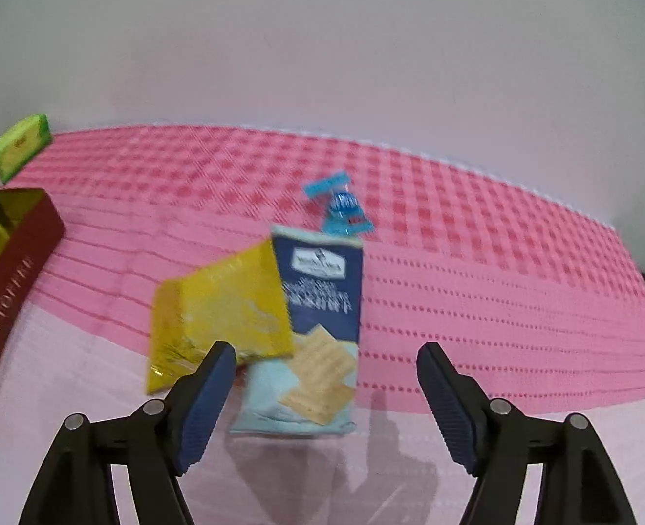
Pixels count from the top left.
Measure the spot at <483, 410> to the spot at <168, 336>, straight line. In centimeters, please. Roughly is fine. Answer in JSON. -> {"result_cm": 15}
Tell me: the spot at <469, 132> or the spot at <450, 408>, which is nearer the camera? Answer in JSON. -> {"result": "spot at <450, 408>"}
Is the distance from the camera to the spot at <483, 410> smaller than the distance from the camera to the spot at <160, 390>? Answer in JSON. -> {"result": true}
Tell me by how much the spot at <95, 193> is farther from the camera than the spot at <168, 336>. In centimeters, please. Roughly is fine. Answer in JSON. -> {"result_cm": 11}
